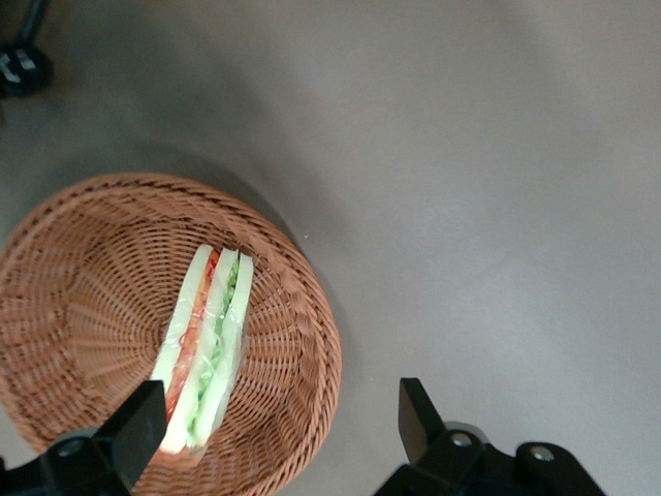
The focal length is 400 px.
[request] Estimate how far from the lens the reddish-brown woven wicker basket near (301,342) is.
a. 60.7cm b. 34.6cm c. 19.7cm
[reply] b
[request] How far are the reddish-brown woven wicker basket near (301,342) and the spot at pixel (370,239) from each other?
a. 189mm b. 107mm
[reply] b
